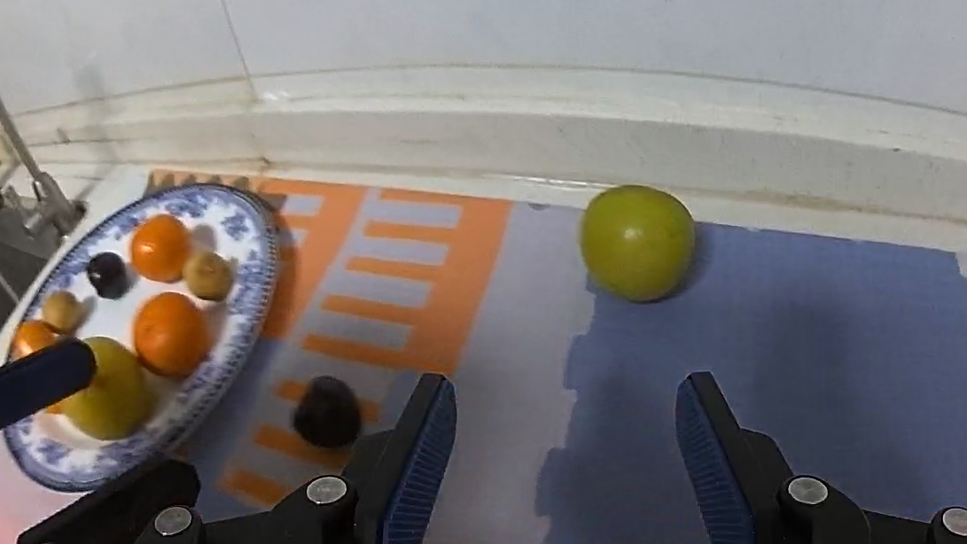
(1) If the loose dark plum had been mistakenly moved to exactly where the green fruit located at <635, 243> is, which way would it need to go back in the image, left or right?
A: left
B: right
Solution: A
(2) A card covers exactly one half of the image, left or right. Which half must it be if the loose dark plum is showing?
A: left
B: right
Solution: B
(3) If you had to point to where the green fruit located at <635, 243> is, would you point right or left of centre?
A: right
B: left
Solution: A
